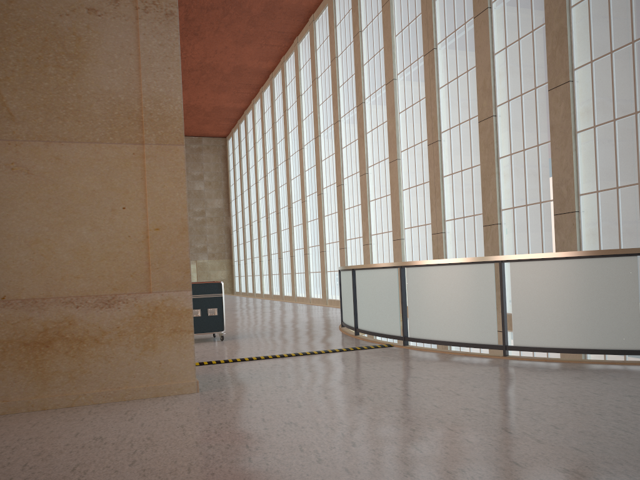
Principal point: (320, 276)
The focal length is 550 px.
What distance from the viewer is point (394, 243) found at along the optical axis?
2479 centimetres

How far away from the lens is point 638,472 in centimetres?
417

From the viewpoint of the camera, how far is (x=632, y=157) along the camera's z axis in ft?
43.6

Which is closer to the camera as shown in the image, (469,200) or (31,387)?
(31,387)

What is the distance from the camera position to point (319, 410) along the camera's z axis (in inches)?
255

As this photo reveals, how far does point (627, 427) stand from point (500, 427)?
1.17 meters

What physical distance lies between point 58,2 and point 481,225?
1484cm

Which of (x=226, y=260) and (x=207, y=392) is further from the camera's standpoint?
(x=226, y=260)

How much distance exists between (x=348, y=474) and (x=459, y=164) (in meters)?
17.3

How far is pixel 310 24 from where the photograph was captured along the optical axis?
112ft

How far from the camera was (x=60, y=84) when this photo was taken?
7.36 m

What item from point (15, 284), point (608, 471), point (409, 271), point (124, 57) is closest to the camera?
point (608, 471)

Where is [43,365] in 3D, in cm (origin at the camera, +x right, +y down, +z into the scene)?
(-362, 117, 723)

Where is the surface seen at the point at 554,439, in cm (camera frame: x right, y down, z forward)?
(213, 148, 502)

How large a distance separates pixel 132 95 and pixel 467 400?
6.01 metres

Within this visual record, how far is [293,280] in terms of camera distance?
131 feet

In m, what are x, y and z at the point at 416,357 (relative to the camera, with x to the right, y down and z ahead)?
(1.76, 1.48, 10.10)

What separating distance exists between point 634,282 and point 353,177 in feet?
70.9

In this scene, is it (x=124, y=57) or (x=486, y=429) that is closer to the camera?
(x=486, y=429)

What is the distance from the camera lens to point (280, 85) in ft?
135

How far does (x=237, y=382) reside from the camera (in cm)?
845

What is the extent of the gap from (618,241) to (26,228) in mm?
13031

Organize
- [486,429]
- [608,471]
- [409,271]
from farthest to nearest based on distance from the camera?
[409,271] → [486,429] → [608,471]
